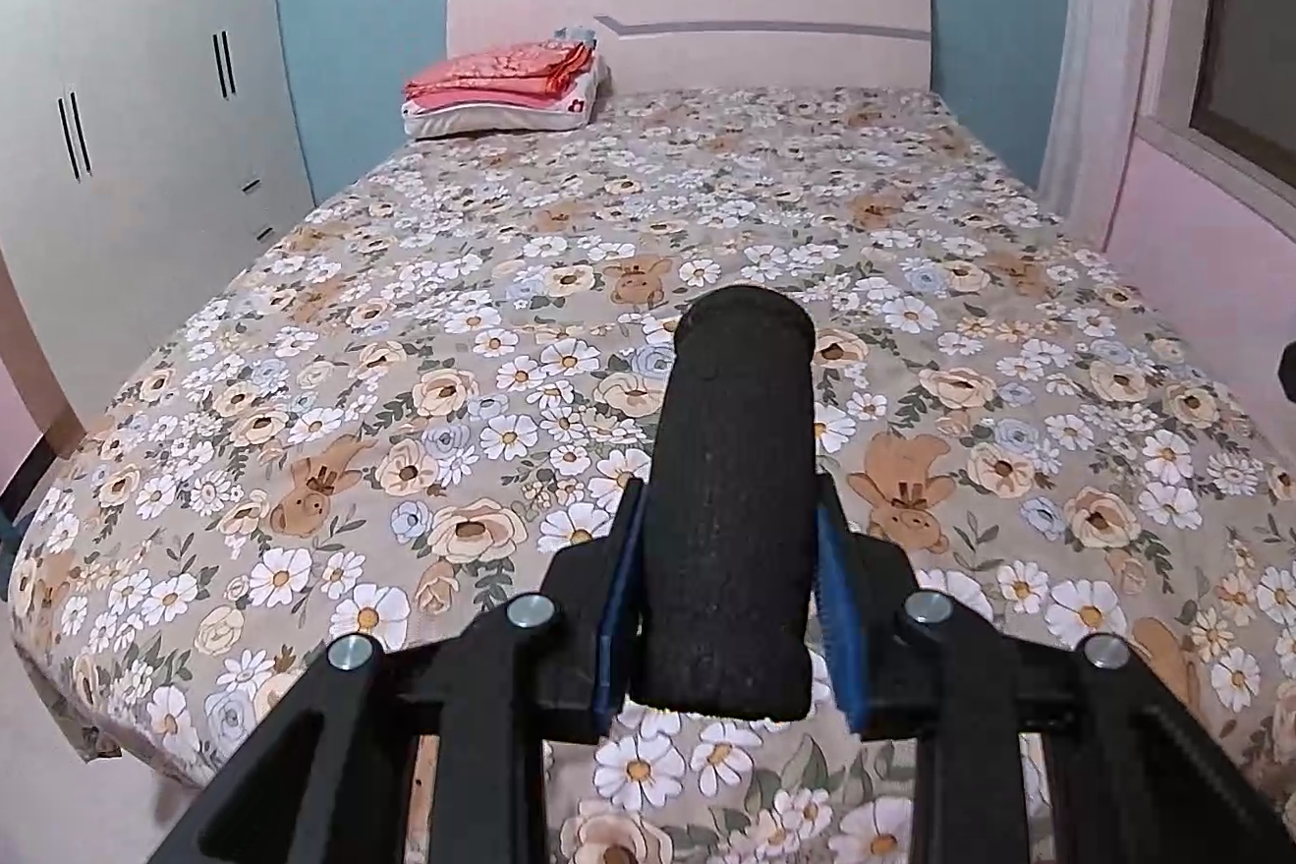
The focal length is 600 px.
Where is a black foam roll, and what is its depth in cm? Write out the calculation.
Location: (732, 489)
Edge pixels: (647, 498), (815, 504)
Span in pixels = sqrt((815 - 647)^2 + (504 - 498)^2) = 168 px
Physical span ≈ 2.9 cm
Depth = focal length * physical span / span in pixels = 600 * 2.9 / 168 = 10.4 cm
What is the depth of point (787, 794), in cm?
32.0
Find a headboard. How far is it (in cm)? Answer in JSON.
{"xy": [672, 24], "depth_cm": 188.8}
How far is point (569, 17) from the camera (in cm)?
186.9
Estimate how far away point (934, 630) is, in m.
0.072
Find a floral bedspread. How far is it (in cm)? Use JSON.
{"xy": [421, 401], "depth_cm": 65.1}
